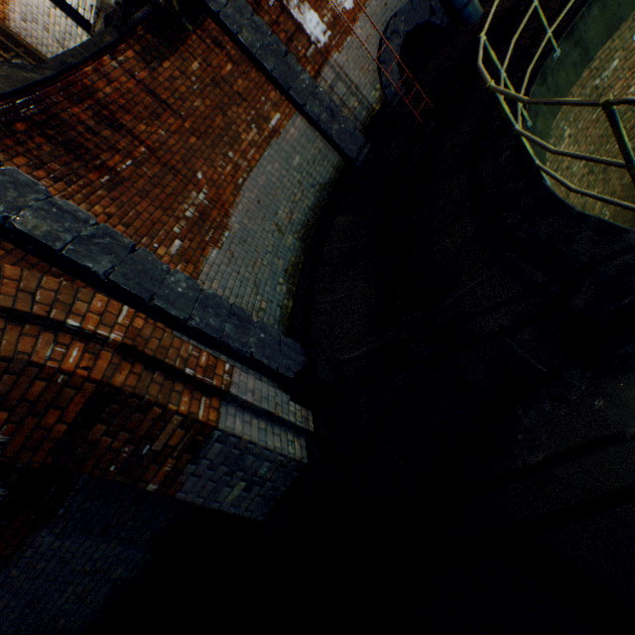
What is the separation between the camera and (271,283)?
4.98 metres

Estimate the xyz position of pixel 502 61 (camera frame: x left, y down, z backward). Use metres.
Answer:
(-3.26, -4.53, -5.60)

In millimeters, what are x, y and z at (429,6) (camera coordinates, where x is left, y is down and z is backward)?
(-2420, -6743, -6883)

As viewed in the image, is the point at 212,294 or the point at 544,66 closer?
the point at 212,294

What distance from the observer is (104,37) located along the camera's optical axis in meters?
4.39

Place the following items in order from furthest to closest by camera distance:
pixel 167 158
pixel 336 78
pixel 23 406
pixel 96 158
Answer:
pixel 336 78
pixel 167 158
pixel 96 158
pixel 23 406

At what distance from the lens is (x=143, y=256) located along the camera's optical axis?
3.28 meters

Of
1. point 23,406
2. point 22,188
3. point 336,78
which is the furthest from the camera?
point 336,78

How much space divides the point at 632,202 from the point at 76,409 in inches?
397

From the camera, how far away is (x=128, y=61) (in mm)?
4645

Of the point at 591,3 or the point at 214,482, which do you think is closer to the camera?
the point at 214,482

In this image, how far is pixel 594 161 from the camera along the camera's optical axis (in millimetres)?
2273

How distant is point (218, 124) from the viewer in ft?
17.7

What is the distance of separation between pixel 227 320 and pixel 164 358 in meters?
0.95

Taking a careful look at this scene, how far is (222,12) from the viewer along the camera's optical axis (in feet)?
17.9

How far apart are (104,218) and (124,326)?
1.58 metres

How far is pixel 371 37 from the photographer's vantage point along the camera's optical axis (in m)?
6.93

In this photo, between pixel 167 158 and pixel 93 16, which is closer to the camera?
pixel 167 158

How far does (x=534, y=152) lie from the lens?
4.27m

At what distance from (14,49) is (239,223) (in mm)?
6104

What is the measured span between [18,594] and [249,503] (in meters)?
3.01

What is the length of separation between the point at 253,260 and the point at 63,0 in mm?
6012

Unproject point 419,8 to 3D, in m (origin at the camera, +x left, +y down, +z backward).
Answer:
(-2.19, -6.66, -6.84)
